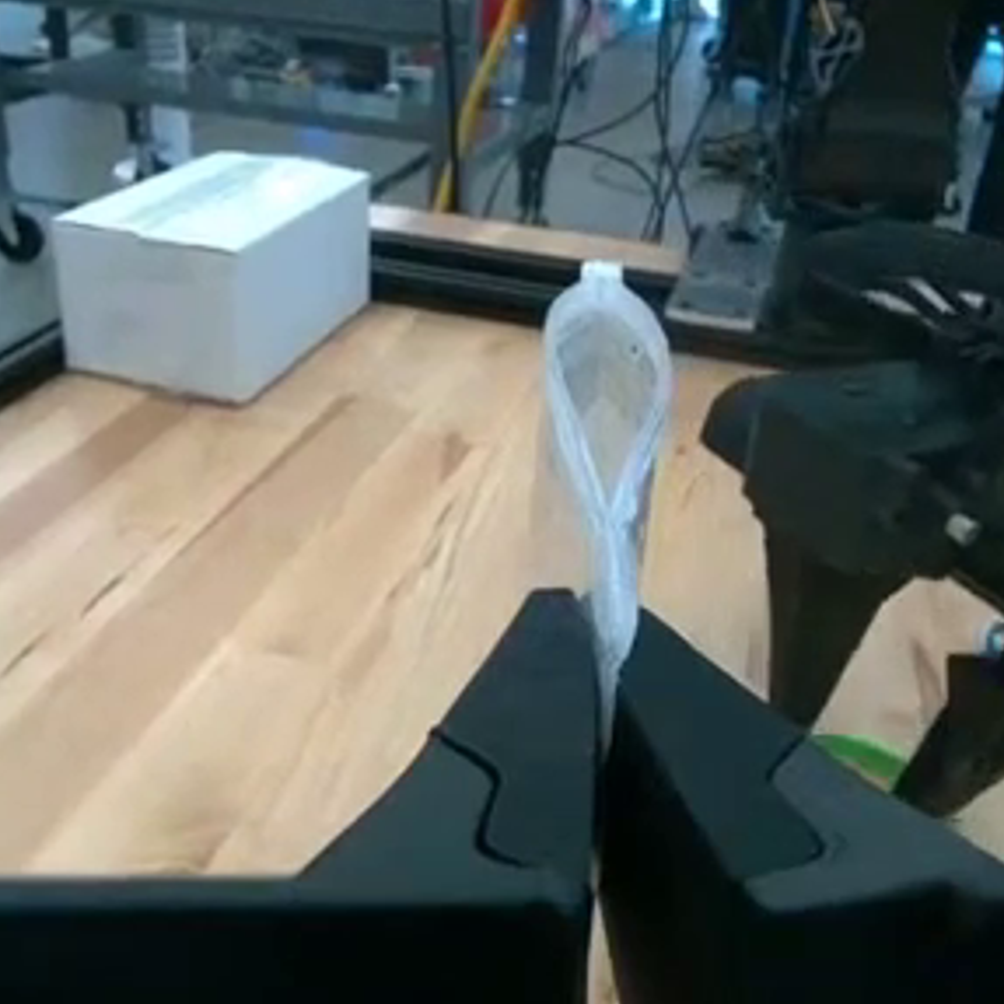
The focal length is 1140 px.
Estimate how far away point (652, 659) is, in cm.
8.9
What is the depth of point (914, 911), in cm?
4.2
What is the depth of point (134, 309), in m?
0.55
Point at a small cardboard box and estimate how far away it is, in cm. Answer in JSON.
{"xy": [215, 253], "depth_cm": 52.3}
